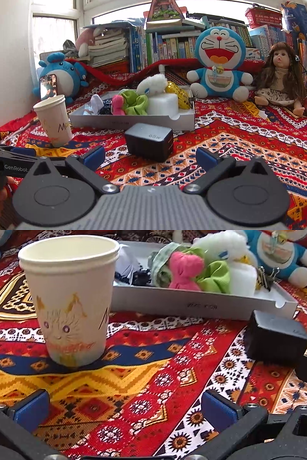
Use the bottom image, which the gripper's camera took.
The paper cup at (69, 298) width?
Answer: 0.063 meters
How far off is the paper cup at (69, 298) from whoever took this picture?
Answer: 0.158 meters
